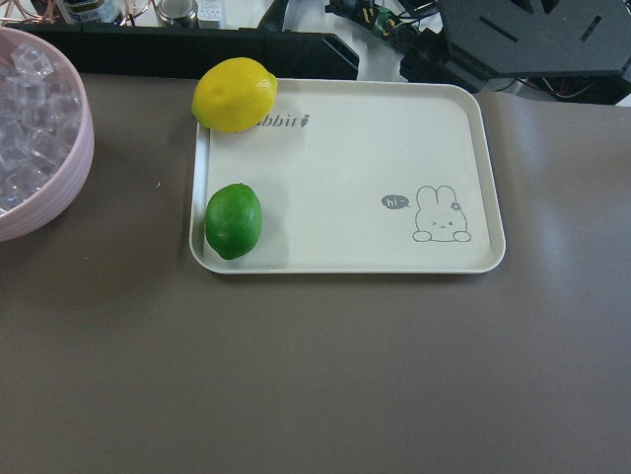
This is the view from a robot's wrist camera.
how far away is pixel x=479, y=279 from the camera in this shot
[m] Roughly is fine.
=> Its depth is about 0.45 m.
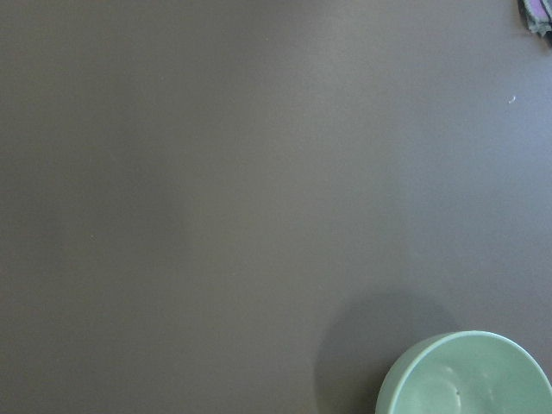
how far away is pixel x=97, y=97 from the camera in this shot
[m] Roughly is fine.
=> Its depth is about 0.29 m.
